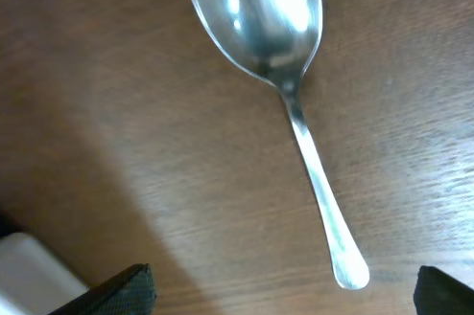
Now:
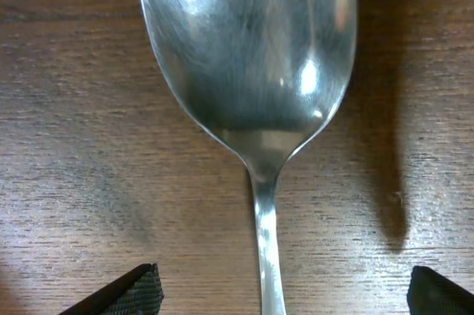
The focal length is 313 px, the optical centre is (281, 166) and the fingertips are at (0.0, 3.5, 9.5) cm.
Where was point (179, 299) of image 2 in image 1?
[258, 211]
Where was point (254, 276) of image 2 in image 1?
[306, 178]
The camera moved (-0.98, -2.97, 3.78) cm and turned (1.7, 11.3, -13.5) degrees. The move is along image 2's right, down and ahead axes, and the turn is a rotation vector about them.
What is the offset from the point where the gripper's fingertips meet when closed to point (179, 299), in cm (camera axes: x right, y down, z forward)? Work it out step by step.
Match in image 1: (258, 211)
Lens distortion: small
With the camera's turn undone = (258, 211) rotated by (-1.7, -11.3, 13.5) degrees = (183, 208)
Shift in y = 208 − 299 = -91 px
Pixels from centre = 208 − 166 = 42 px
Depth = (focal length × move down − pixels from centre × move ahead) ÷ shift = (313 × (-2.97) − 42 × 3.78) ÷ (-91) = (-929.61 − 158.76) ÷ (-91) = -1088.37 ÷ (-91) = 12.0 cm
Right of the camera = (x − centre x) × depth ÷ focal length = (179 − 281) × 12.0 ÷ 313 = -3.9 cm
Down from the camera = (y − centre y) × depth ÷ focal length = (299 − 166) × 12.0 ÷ 313 = 5.1 cm
From the fingertips = (right, down, depth) − fingertips = (-3.9, 5.1, 12.0) − (0.0, 3.5, 9.5) = (-3.9, 1.6, 2.5) cm
If I closed now, would that point be between the fingertips? no
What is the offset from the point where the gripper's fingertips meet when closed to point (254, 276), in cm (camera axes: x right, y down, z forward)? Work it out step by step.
Match in image 1: (306, 178)
Lens distortion: small
With the camera's turn undone = (306, 178) rotated by (-1.7, -11.3, 13.5) degrees = (240, 186)
Shift in y = 186 − 276 = -90 px
Pixels from centre = 186 − 166 = 20 px
Depth = (focal length × move down − pixels from centre × move ahead) ÷ shift = (313 × (-2.97) − 20 × 3.78) ÷ (-90) = (-929.61 − 75.6) ÷ (-90) = -1005.21 ÷ (-90) = 11.2 cm
Right of the camera = (x − centre x) × depth ÷ focal length = (254 − 281) × 11.2 ÷ 313 = -1.0 cm
Down from the camera = (y − centre y) × depth ÷ focal length = (276 − 166) × 11.2 ÷ 313 = 3.9 cm
From the fingertips = (right, down, depth) − fingertips = (-1.0, 3.9, 11.2) − (0.0, 3.5, 9.5) = (-1.0, 0.4, 1.7) cm
If I closed now, would that point be between the fingertips? maybe
